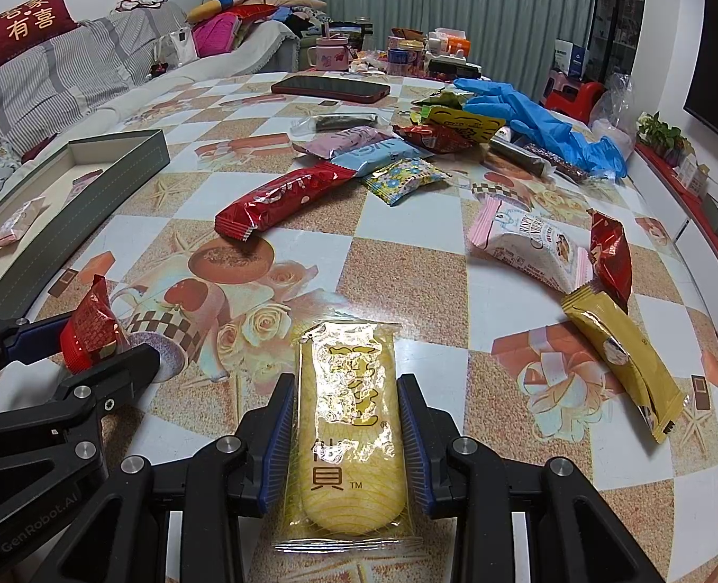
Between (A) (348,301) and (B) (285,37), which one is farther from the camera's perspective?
(B) (285,37)

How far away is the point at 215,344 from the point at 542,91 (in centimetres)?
338.6

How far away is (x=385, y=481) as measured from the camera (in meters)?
0.09

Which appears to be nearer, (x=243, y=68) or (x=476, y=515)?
(x=476, y=515)

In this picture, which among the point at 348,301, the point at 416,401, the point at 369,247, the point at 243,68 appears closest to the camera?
the point at 416,401

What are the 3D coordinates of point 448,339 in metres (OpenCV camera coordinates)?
(0.040, 0.021, 0.142)

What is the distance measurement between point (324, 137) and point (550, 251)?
18.9 cm

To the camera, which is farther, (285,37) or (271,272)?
(285,37)

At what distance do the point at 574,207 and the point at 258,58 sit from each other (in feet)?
6.33

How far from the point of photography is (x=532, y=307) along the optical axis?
0.15m

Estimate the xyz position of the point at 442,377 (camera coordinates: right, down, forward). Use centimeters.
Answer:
(3.5, 3.6, 13.0)

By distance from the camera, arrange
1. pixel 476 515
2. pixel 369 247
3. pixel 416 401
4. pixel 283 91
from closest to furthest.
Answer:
pixel 476 515 → pixel 416 401 → pixel 369 247 → pixel 283 91

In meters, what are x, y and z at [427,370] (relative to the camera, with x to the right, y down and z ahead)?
(0.029, 0.033, 0.132)

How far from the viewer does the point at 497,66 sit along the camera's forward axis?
7.546ft

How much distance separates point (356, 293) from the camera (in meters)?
0.16

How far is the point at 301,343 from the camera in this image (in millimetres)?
124

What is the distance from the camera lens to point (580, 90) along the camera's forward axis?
5.254ft

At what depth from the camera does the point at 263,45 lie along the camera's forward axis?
1495 mm

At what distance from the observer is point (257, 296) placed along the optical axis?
0.15m

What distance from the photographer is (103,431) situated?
0.10 m

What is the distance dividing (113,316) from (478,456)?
0.15m

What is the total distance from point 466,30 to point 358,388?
10.700 ft

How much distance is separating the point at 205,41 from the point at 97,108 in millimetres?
809
